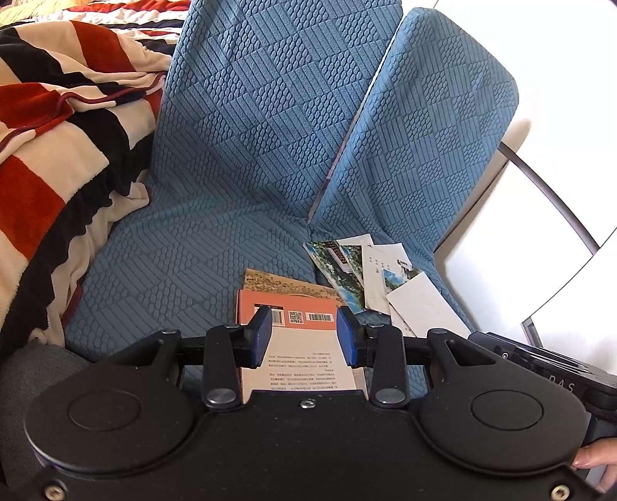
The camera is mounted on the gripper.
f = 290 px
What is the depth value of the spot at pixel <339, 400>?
2.3 inches
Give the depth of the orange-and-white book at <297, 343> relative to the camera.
14.3 inches
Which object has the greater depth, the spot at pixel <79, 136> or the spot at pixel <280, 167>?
the spot at pixel <280, 167>
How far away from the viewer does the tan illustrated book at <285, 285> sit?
18.4 inches
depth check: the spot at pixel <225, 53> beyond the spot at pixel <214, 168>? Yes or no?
no
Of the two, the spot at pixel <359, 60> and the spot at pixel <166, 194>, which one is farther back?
the spot at pixel <166, 194>
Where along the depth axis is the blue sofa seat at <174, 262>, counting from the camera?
16.5 inches
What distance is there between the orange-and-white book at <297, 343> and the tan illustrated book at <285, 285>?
4.8 inches
